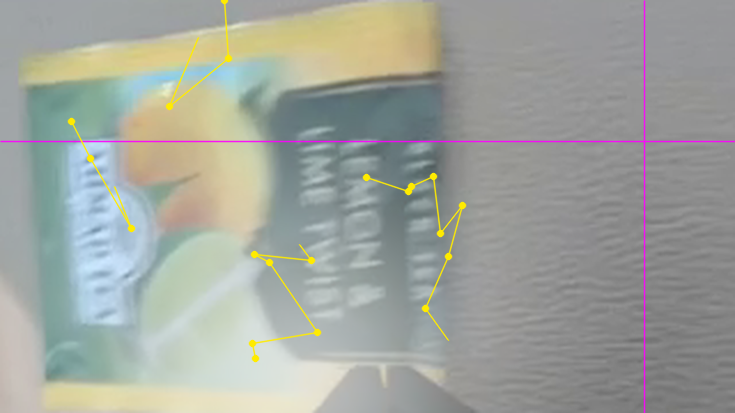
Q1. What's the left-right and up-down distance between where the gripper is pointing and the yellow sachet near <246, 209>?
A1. 2 cm left / 3 cm up

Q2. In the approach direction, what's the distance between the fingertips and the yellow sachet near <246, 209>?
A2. 1 cm

